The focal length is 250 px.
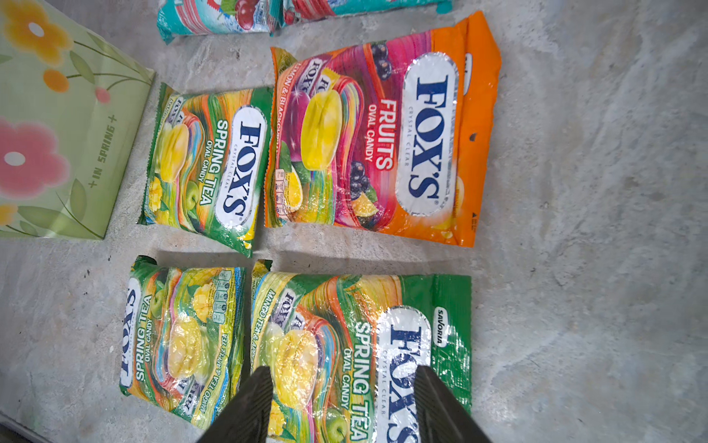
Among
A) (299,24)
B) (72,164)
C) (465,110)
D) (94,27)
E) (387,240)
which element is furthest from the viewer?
(94,27)

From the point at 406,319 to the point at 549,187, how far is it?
0.394ft

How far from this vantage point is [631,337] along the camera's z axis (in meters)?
0.14

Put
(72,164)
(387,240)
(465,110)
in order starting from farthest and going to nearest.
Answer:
(72,164) > (387,240) > (465,110)

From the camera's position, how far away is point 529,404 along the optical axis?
15.4cm

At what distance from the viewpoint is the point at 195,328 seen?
0.22 m

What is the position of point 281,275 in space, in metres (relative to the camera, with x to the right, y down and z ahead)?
(-0.046, 0.028, 0.192)

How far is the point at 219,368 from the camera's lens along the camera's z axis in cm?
20.9

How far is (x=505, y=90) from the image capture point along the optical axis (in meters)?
0.17

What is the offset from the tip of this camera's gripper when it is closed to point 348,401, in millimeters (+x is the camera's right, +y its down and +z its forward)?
(6, 56, 78)

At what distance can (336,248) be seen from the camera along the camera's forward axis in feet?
0.68

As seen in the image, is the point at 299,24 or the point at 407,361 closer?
the point at 407,361

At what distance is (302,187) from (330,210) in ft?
0.09

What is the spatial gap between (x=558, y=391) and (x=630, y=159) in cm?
13.4

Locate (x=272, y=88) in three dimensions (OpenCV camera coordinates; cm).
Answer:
(-5.9, -11.9, 21.1)

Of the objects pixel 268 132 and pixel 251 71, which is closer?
pixel 268 132

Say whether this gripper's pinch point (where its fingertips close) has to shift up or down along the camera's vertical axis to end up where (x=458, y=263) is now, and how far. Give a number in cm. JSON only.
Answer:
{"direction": "up", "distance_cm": 3.3}

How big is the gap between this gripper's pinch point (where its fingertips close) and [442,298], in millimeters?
96

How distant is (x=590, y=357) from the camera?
0.14 metres

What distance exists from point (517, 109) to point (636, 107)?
0.06 metres

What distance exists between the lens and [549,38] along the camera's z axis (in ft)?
0.53

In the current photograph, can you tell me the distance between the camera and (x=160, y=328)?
0.744 feet

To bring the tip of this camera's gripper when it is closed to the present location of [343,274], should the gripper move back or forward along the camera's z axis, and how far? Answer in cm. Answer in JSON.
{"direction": "forward", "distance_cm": 9.1}

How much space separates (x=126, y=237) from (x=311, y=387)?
29.1 centimetres

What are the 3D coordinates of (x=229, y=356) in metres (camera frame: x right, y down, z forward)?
(-0.094, 0.093, 0.209)

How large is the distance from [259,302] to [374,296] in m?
0.09

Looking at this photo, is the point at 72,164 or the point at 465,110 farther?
the point at 72,164
